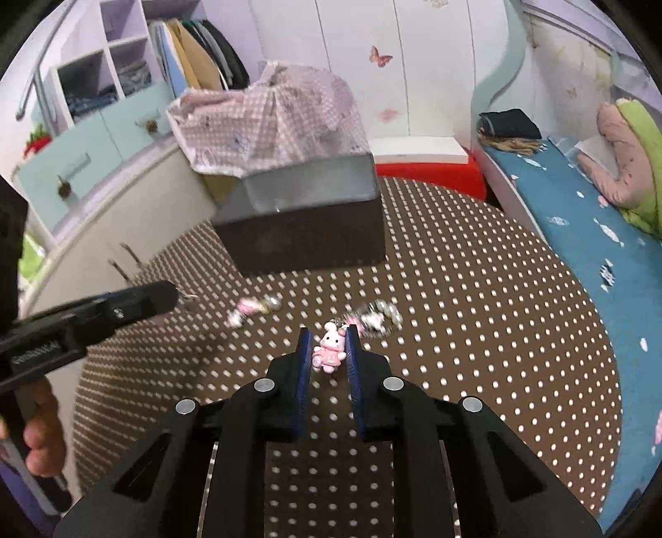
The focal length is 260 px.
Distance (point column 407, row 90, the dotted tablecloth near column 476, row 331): 144.6 cm
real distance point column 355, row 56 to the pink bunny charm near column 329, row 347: 149.5 cm
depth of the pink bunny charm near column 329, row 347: 13.0 cm
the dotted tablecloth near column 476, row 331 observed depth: 16.0 cm
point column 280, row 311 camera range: 21.2 cm
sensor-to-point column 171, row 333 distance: 22.0 cm
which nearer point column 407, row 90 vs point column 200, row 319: point column 200, row 319
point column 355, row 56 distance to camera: 99.1 cm
